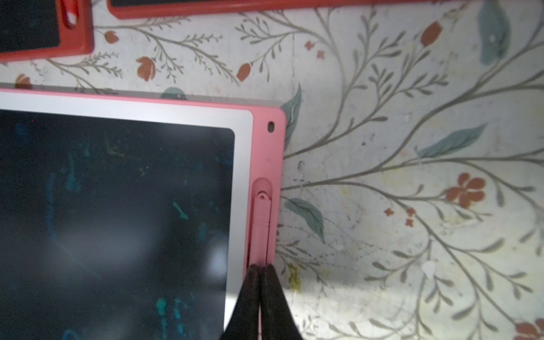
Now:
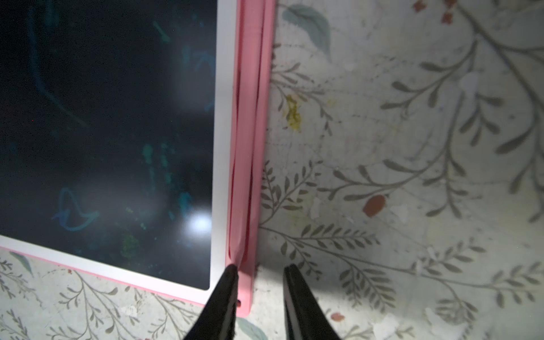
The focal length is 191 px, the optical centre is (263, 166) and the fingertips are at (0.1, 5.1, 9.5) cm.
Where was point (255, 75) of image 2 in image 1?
[263, 256]
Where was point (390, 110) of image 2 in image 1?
[372, 282]
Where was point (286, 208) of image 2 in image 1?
out of view
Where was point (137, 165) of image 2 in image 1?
[150, 316]
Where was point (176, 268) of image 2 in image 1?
out of view
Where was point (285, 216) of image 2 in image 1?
out of view
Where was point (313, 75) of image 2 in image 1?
[310, 250]
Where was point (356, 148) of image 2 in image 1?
[347, 308]
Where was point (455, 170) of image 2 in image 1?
[424, 330]
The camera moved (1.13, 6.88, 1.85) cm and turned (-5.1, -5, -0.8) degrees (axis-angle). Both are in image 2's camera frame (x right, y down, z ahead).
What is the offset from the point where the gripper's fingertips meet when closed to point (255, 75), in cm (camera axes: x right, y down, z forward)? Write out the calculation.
Same point in image 1: (263, 256)
Lens distortion: small, but non-square pixels can throw off triangulation
Depth by eye ~ 8.4 cm
Right of the camera ~ -0.4 cm
Down from the camera ~ -3.7 cm
Offset = (right, down, depth) - fingertips = (-0.4, -3.7, 8.4) - (0.1, 5.1, 9.5) = (-0.5, -8.8, -1.1) cm
Between the fingers? no
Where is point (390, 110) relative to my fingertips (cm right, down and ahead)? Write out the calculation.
Same point in image 1: (372, 282)
Lens distortion: small
With the camera's turn undone = (372, 282) rotated by (5.1, 5, 0.8) degrees = (387, 267)
Shift in y = 267 - 110 = 157 px
Pixels from centre = 267 - 166 = 101 px
Depth = (focal length * move down - pixels from centre * move ahead) / shift = (191 * 6.88 - 101 * 1.85) / 157 = (1314.08 - 186.85) / 157 = 1127.23 / 157 = 7.2 cm
Right of the camera = (x - centre x) * depth / focal length = (390 - 263) * 7.2 / 191 = 4.8 cm
Down from the camera = (y - centre y) * depth / focal length = (110 - 166) * 7.2 / 191 = -2.1 cm
Offset = (right, down, depth) - fingertips = (4.8, -2.1, 7.2) - (0.1, 5.1, 9.5) = (4.7, -7.2, -2.3) cm
Between the fingers? no
